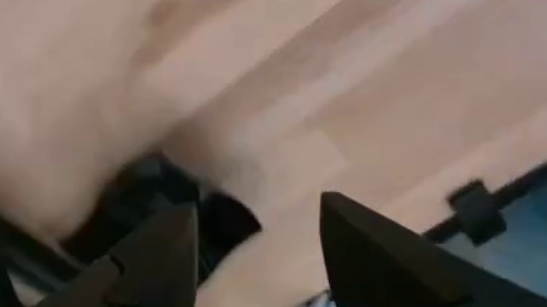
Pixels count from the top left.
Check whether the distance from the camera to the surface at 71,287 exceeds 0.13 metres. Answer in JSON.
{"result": false}

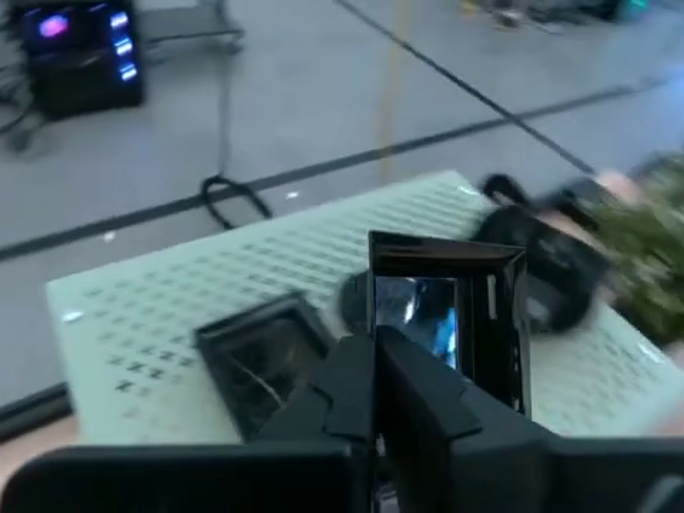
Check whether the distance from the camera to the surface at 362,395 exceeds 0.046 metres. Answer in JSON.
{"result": true}

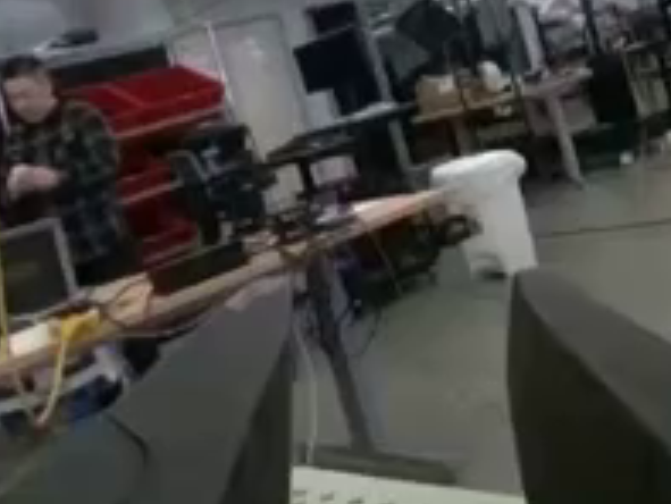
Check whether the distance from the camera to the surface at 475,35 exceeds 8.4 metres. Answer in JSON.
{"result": false}

